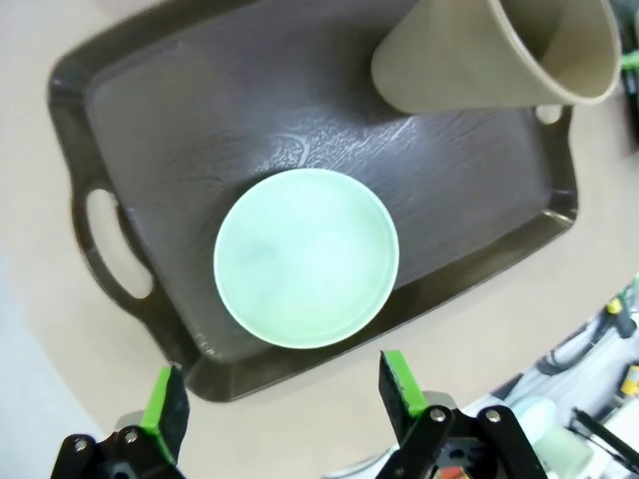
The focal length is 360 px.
| breadth of the mint bowl seen at (307, 256) (centimetres) | 11.4 |
| estimated depth of the mint bowl seen at (307, 256) (centimetres) | 26.3 |
